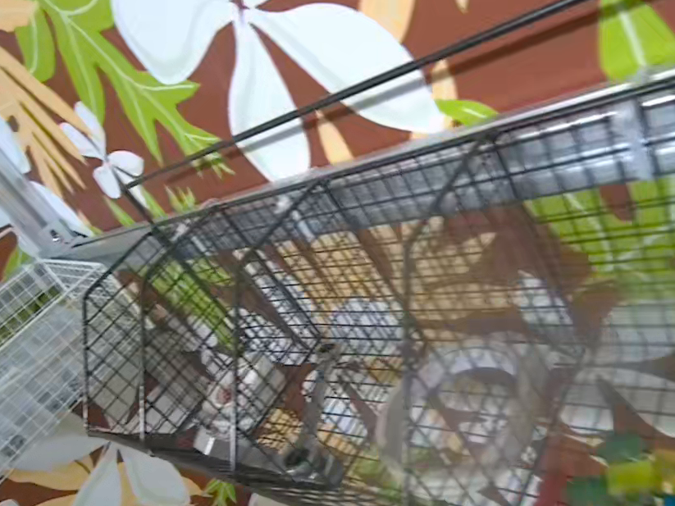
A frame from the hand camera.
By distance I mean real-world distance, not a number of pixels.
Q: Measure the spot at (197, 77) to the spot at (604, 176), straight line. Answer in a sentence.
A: The vector from the spot at (197, 77) to the spot at (604, 176) has a length of 26.8cm.
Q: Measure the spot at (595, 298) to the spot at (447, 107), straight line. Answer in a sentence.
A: The vector from the spot at (595, 298) to the spot at (447, 107) has a length of 13.0cm.
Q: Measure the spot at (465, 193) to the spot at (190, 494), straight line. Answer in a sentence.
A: The vector from the spot at (465, 193) to the spot at (190, 494) has a length of 68.7cm.
